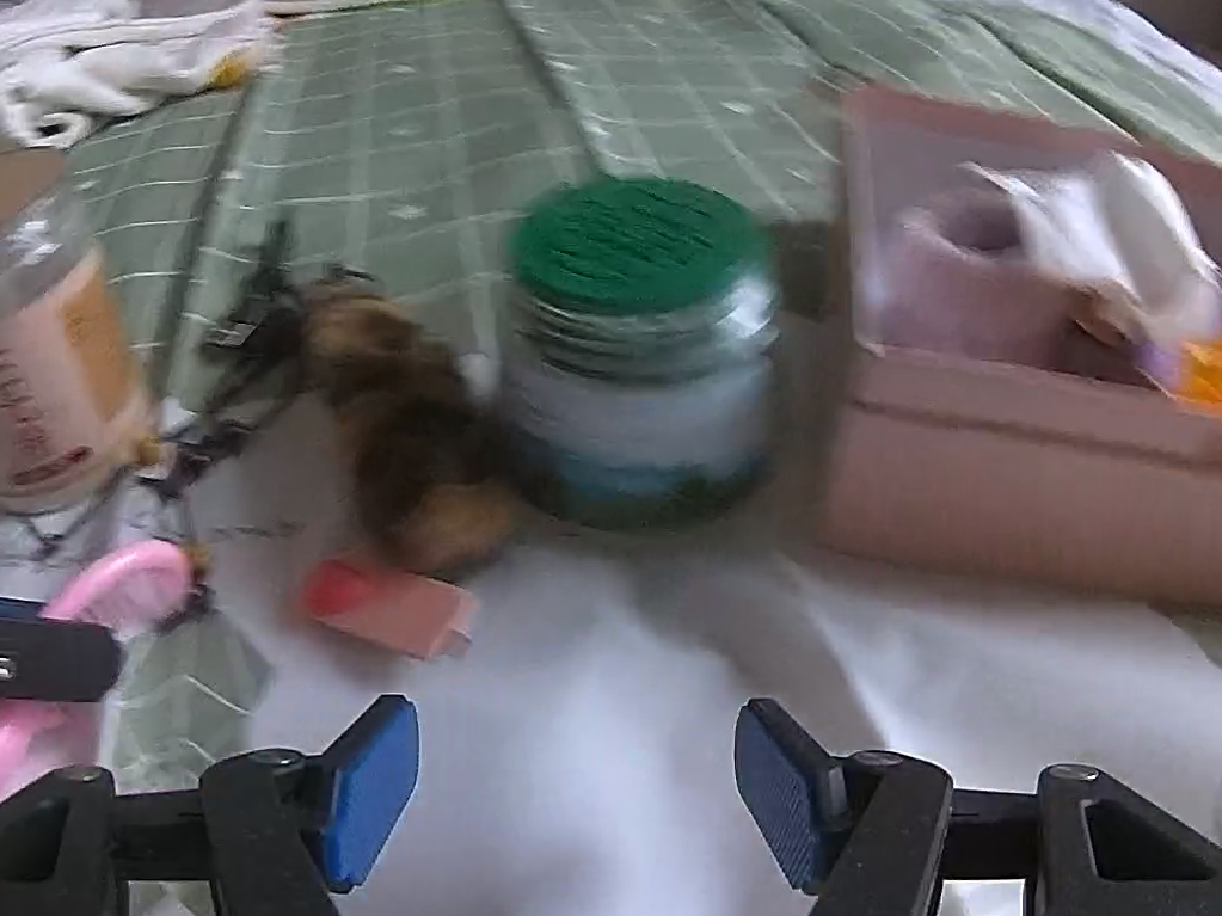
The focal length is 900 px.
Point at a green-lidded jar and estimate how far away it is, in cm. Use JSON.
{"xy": [643, 311], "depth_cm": 19.7}
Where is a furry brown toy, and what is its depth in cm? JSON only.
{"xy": [437, 510], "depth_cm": 21.8}
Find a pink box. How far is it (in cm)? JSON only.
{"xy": [962, 467], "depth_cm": 20.2}
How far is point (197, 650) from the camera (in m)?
0.22
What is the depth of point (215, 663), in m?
0.21
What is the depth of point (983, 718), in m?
0.18
